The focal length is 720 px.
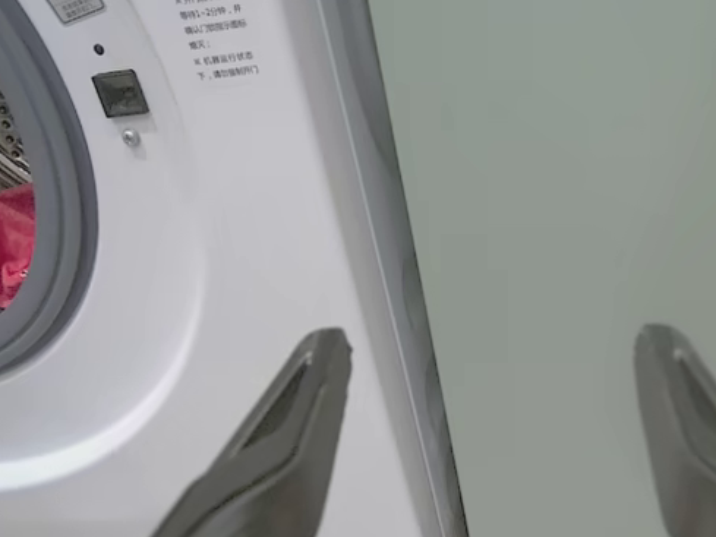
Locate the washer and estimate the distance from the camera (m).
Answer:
(255, 294), 0.426 m

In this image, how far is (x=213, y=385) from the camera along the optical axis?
1.530 ft

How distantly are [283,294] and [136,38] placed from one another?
0.493ft

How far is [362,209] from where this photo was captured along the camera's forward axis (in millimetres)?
401

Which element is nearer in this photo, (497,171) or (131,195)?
(497,171)

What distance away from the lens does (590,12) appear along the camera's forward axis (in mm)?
330

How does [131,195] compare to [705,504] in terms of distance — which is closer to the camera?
[705,504]

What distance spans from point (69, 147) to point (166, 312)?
0.109m

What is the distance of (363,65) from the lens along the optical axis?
37.0 cm

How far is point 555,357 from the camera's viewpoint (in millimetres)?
430

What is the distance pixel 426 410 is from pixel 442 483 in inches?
2.78

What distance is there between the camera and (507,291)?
41.2 cm

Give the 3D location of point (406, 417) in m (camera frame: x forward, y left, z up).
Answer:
(0.467, -0.032, -0.098)

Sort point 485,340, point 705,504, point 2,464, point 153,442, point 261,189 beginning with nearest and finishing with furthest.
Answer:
point 705,504 → point 261,189 → point 485,340 → point 153,442 → point 2,464

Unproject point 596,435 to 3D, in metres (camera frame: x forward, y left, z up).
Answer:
(0.455, -0.157, -0.112)

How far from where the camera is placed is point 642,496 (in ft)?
1.563

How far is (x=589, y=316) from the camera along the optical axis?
41.1 cm

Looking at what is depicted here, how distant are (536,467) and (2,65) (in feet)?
1.288
